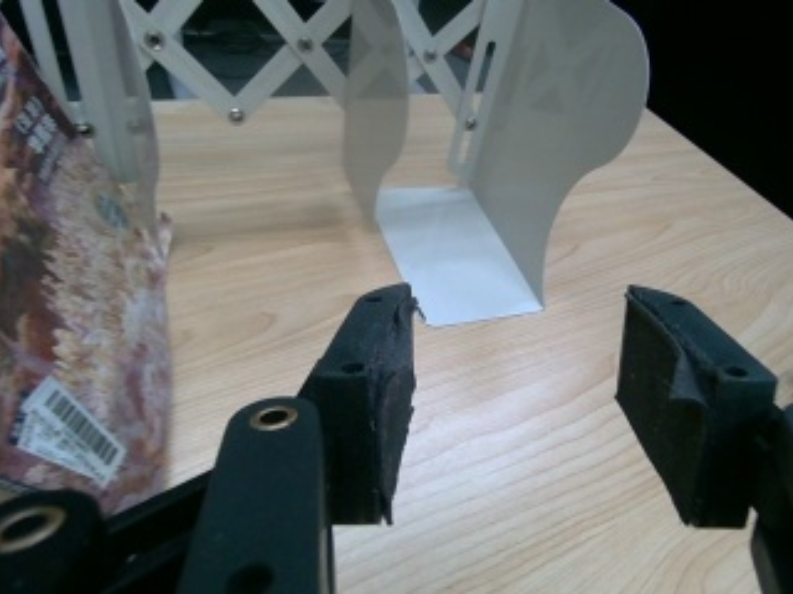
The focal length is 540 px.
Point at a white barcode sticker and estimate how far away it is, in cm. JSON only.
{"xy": [65, 436], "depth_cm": 17.9}
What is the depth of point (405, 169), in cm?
42.9
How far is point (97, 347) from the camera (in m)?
0.21
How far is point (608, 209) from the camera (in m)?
0.47
